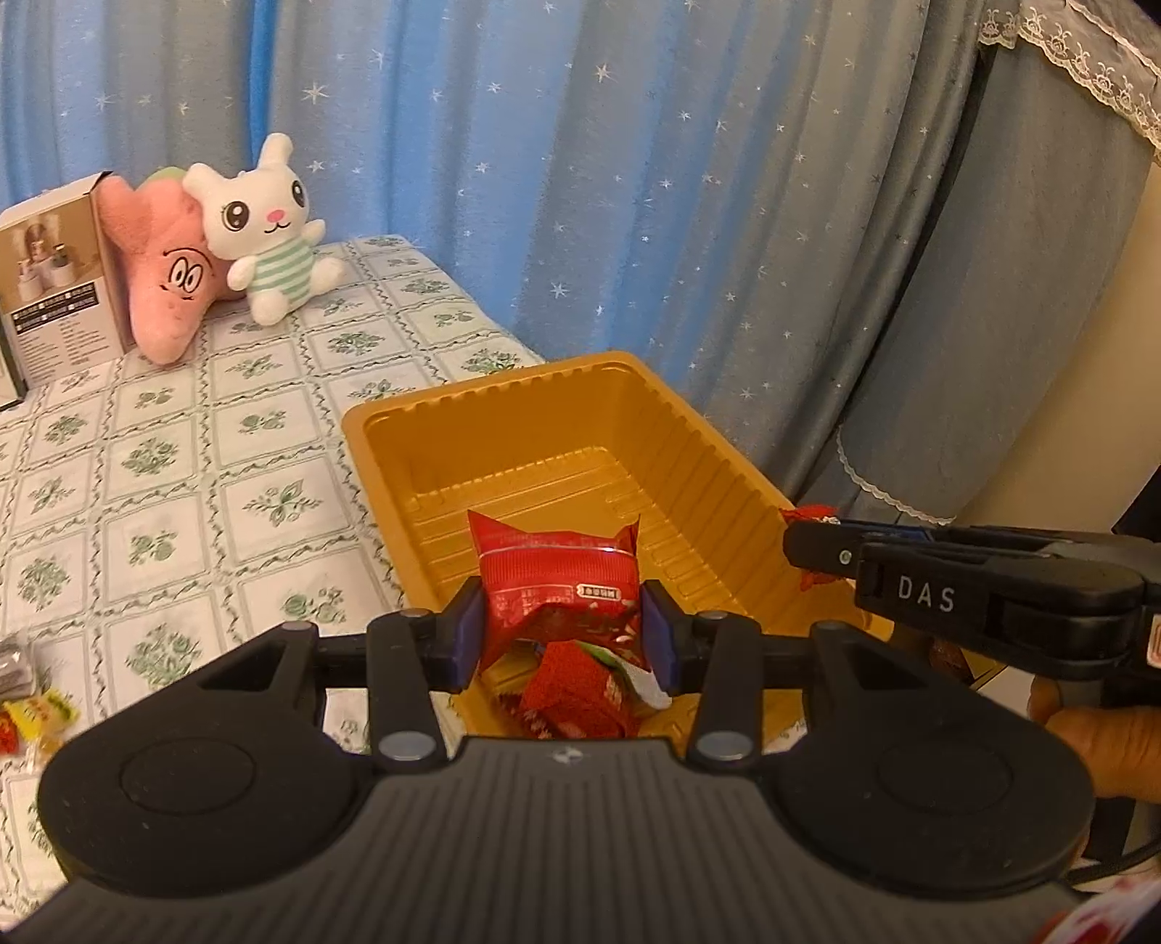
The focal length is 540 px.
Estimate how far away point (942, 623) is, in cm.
10.6
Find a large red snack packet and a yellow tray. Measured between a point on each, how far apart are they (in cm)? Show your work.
Large red snack packet: at (562, 581), depth: about 13.8 cm
Yellow tray: at (523, 406), depth: about 36.5 cm
Difference in the image plane: about 7.3 cm
Depth difference = 36.5 - 13.8 = 22.7 cm
Total distance = sqrt(difference in the image plane^2 + depth difference^2) = sqrt(7.3^2 + 22.7^2) = 23.8 cm
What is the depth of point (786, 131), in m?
0.80
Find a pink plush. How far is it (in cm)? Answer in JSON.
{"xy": [170, 272], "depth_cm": 40.9}
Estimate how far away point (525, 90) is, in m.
0.65
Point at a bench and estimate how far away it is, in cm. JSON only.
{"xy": [217, 451], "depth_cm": 34.7}
